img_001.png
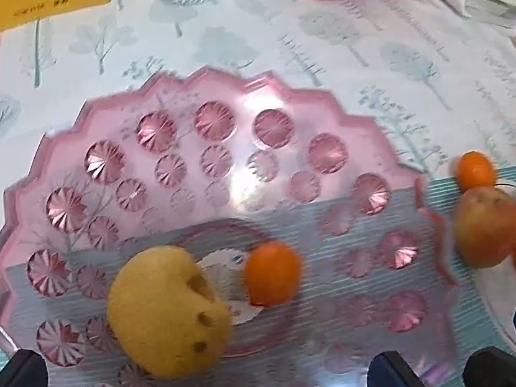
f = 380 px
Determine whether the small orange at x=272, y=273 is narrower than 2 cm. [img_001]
no
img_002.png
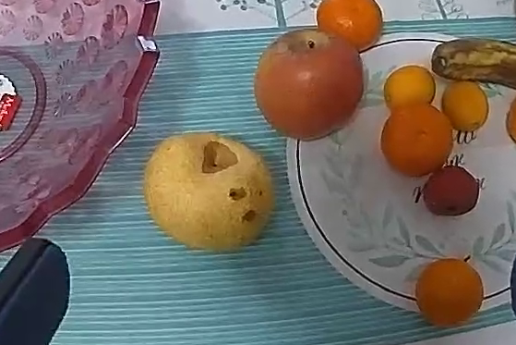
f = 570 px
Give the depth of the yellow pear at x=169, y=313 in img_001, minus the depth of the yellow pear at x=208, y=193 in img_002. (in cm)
-10.3 cm
